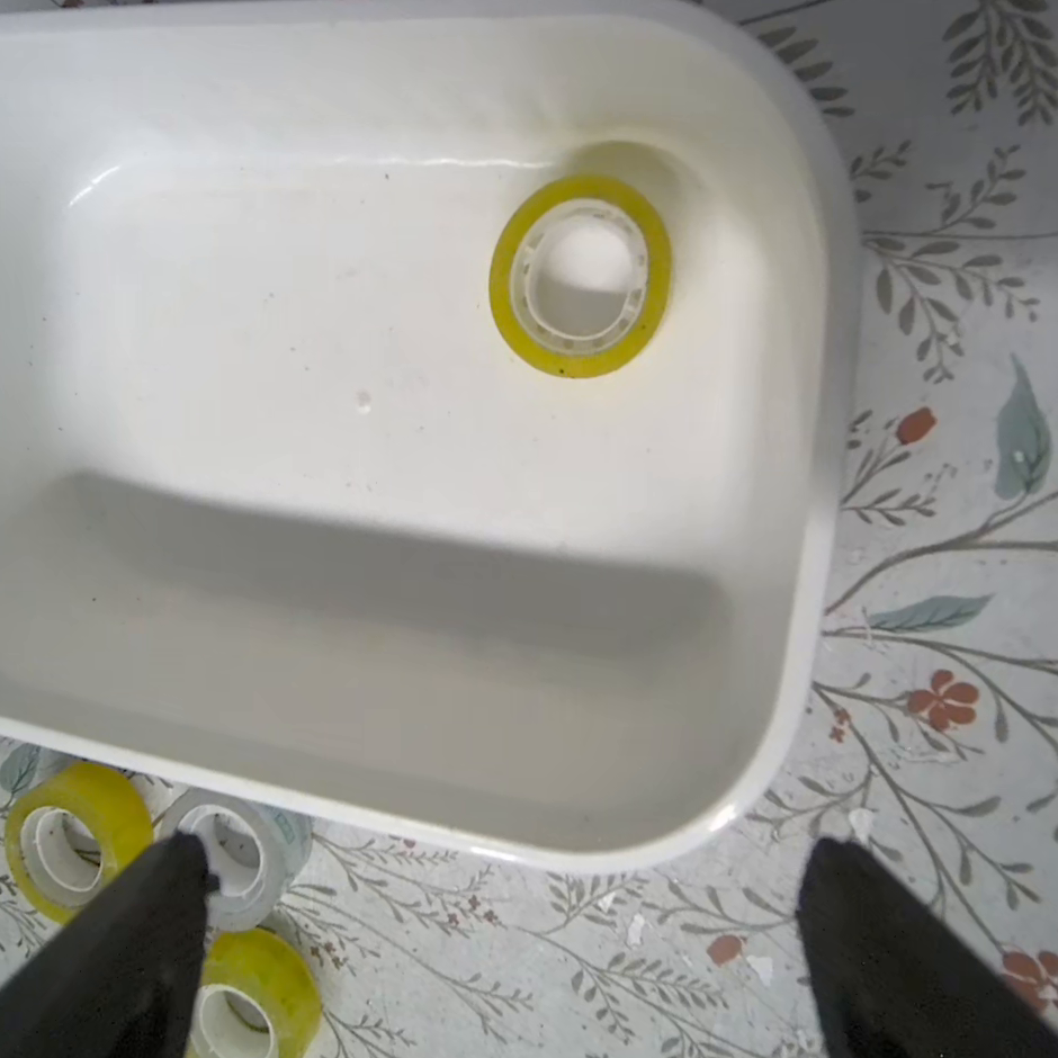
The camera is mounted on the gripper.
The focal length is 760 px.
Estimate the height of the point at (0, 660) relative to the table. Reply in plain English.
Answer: It's 6.0cm up.
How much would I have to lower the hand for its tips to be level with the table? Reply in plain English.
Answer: The drop is 12.7cm.
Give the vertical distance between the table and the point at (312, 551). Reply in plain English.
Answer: It's 0.0cm up.
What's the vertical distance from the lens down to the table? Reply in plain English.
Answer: It's 21.1cm up.
